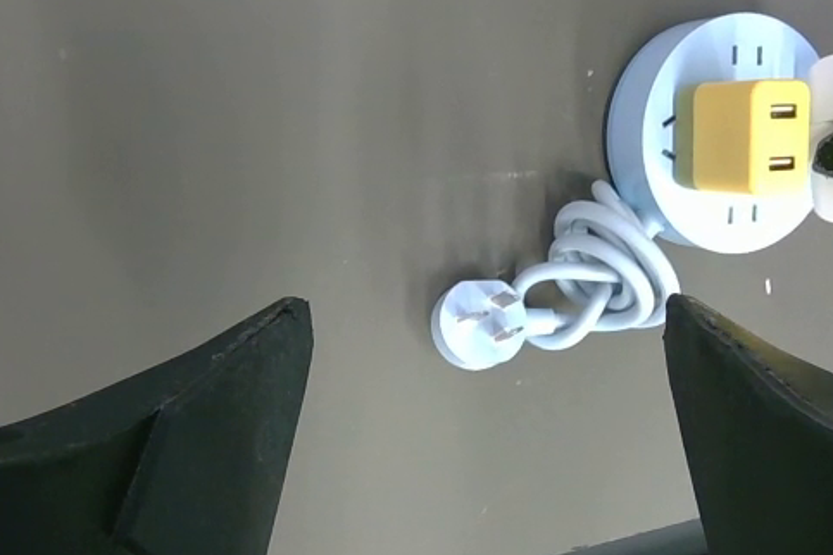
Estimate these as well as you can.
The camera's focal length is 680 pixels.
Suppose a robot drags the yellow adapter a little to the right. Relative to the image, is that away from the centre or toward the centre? away from the centre
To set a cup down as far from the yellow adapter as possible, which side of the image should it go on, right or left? left
